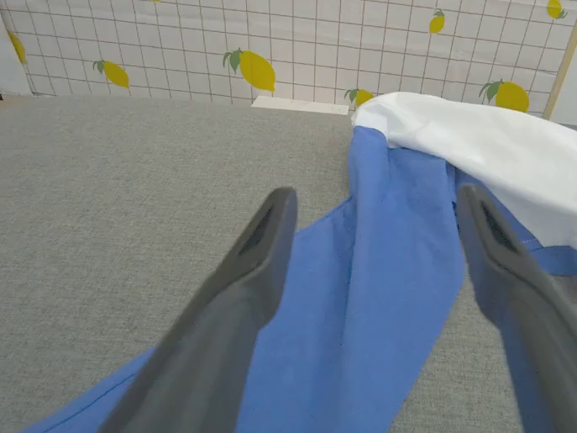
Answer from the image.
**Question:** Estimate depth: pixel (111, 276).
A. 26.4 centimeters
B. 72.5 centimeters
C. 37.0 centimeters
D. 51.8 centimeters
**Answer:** A.

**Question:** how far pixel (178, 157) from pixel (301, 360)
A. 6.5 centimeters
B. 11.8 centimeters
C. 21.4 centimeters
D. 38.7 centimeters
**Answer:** C.

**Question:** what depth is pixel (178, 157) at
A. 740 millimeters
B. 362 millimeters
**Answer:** B.

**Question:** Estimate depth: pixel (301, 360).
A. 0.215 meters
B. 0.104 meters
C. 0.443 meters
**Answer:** A.

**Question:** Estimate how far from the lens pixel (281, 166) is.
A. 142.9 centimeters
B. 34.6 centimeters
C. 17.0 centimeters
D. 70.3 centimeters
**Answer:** B.

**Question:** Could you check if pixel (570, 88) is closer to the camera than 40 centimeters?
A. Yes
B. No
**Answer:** B.

